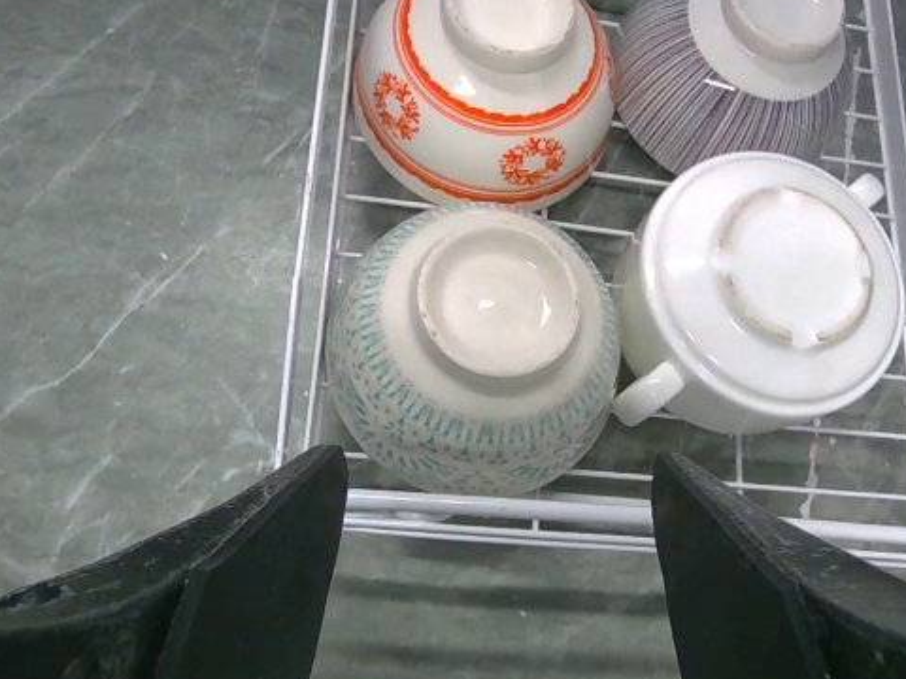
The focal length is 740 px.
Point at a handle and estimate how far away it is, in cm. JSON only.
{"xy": [650, 393], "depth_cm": 26.4}
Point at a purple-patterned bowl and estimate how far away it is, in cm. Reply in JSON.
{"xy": [735, 63], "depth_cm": 29.2}
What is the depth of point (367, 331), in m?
0.243
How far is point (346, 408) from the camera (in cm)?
26.2
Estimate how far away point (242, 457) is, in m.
0.312
